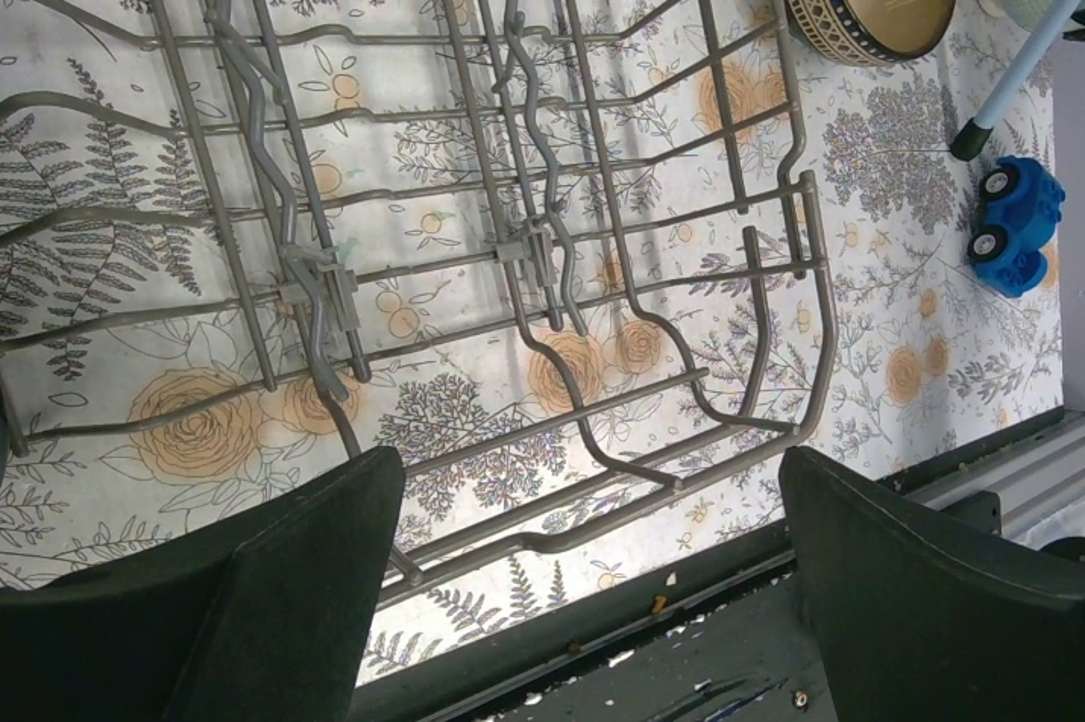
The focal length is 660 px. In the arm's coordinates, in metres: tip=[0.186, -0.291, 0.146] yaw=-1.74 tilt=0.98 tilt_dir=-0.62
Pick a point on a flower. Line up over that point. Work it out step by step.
Flower: at (902, 363)
Where the gripper would land: (411, 408)
Gap right in the image: about 0.331 m
Gap up in the image: about 0.018 m
Image right, in the arm's axes = (cos(yaw), sin(yaw)) = (cos(-1.74), sin(-1.74)) = (-0.168, -0.986)
Image up, in the arm's axes = (-sin(yaw), cos(yaw)) = (0.986, -0.168)
Move = gap right * image right + gap up * image up = 0.331 * (-0.168, -0.986) + 0.018 * (0.986, -0.168) = (-0.038, -0.329) m
Goal = tip + move = (0.186, -0.291) + (-0.038, -0.329) = (0.148, -0.620) m
Length of the move = sqrt((-0.038)^2 + (-0.329)^2) = 0.331 m
Lined up before the move (within 0.02 m)? 0.331 >= 0.02, so no
